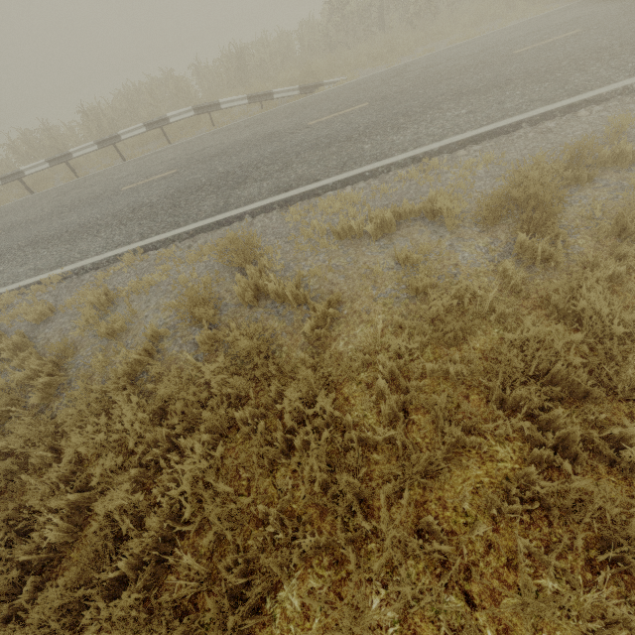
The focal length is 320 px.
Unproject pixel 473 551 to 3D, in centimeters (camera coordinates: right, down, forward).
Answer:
(123, 184, 249)

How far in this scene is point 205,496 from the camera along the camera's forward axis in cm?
282

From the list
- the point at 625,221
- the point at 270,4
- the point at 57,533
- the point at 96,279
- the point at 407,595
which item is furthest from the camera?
the point at 270,4

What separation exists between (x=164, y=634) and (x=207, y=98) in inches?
799

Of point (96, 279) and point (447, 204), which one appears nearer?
point (447, 204)

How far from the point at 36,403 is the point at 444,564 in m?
5.68

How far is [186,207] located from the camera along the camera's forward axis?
749 centimetres

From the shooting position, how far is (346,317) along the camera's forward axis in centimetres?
431

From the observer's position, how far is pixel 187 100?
1598cm

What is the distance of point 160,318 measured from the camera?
17.1 ft

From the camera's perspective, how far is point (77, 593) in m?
2.63

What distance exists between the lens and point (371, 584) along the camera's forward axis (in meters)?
2.52

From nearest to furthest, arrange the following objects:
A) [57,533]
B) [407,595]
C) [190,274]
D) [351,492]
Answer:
1. [407,595]
2. [351,492]
3. [57,533]
4. [190,274]

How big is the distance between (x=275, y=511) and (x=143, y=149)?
14.8 metres

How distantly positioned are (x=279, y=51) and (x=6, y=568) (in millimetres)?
21738

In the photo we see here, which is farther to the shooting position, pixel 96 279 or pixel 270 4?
pixel 270 4

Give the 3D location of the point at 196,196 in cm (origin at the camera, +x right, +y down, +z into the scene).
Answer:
(-293, -293, 773)

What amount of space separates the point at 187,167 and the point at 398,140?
6085 millimetres

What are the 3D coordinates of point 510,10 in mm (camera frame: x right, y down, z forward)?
(8063, -12830, 13266)

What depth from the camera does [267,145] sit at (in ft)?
28.8

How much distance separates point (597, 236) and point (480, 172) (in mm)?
2331

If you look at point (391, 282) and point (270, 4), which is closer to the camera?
point (391, 282)

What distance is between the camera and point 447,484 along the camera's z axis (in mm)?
2832
